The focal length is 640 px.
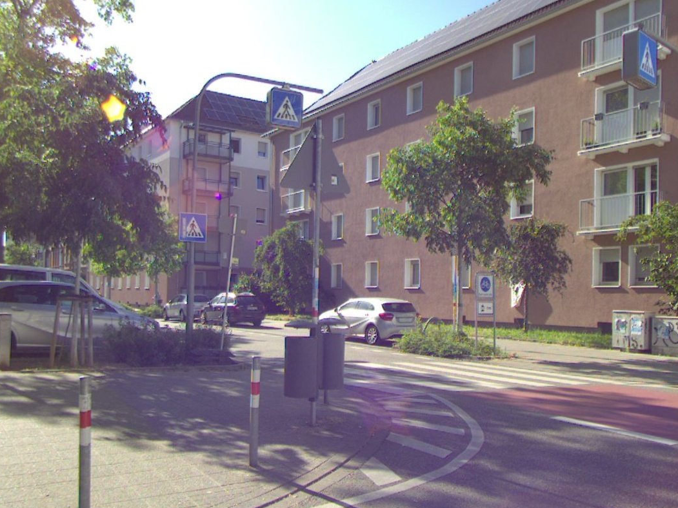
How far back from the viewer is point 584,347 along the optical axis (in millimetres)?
17782

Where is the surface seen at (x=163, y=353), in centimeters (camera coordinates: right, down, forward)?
(-358, 194, 1266)

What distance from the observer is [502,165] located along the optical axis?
16137 mm

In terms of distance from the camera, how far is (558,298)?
970 inches

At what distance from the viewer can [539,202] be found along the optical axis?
25603mm

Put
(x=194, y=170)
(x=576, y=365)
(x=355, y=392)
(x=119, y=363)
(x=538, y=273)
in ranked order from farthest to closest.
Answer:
(x=194, y=170), (x=538, y=273), (x=576, y=365), (x=119, y=363), (x=355, y=392)

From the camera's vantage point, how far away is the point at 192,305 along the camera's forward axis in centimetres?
3329

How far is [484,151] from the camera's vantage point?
16.5 meters

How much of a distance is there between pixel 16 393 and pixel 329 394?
398cm

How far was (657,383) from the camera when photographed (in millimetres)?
11155

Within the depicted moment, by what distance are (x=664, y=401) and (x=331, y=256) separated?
28729 mm

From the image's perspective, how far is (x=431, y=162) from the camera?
17560mm

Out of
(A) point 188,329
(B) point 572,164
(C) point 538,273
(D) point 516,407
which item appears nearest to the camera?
(D) point 516,407

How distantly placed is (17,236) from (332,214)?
26.3m

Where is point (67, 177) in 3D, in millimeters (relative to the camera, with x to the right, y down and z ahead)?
(-4561, -1235, 10501)

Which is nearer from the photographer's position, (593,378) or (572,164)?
(593,378)

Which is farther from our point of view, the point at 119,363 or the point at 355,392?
the point at 119,363

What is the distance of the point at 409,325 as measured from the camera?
1854 cm

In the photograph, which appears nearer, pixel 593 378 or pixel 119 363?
pixel 119 363

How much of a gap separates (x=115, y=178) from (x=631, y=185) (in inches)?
865

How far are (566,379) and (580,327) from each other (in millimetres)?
12703

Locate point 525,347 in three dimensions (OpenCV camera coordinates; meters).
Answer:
(5.06, 2.48, 17.54)

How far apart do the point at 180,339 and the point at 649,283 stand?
16.3 metres
